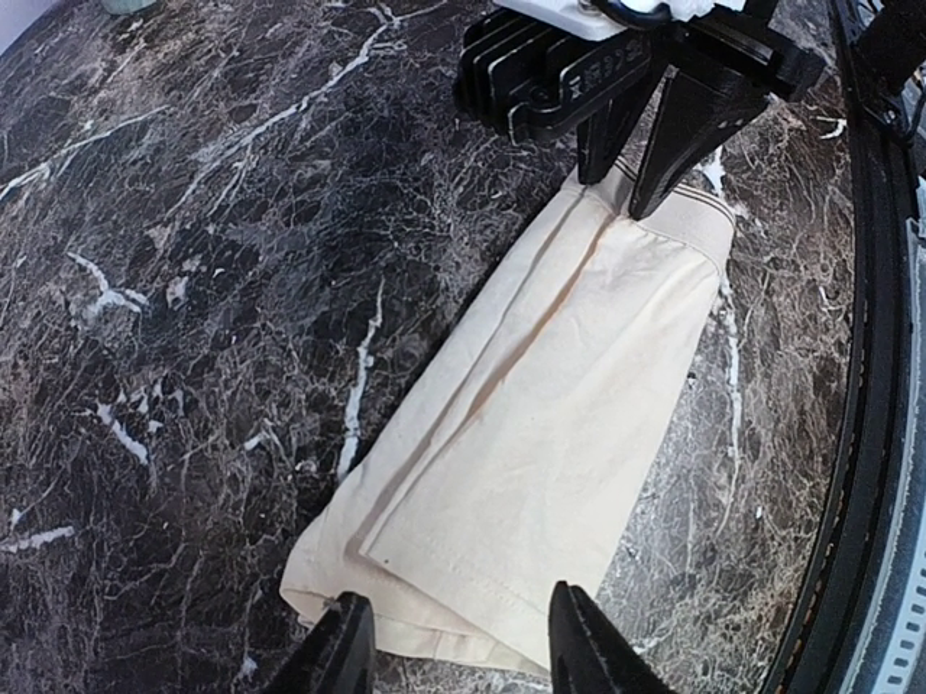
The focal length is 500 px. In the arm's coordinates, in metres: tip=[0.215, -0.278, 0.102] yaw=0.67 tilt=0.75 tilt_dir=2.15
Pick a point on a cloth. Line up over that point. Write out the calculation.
Cloth: pixel (494, 492)
Spot straight below the gripper: (446, 575)
Gap right in the picture ~ 0.017 m
Gap up in the picture ~ 0.028 m
Picture right, in the arm's axes = (cos(yaw), sin(yaw)) = (cos(0.67), sin(0.67)) = (0.784, 0.621)
Picture up, in the arm's axes = (-sin(yaw), cos(yaw)) = (-0.621, 0.784)
Move = gap right * picture right + gap up * picture up = 0.017 * (0.784, 0.621) + 0.028 * (-0.621, 0.784) = (-0.004, 0.033) m
Target = tip + move = (0.215, -0.278) + (-0.004, 0.033) = (0.211, -0.245) m
Length of the move = sqrt((-0.004)**2 + 0.033**2) = 0.033 m
Already lined up (within 0.02 m)? 0.033 >= 0.02, so no
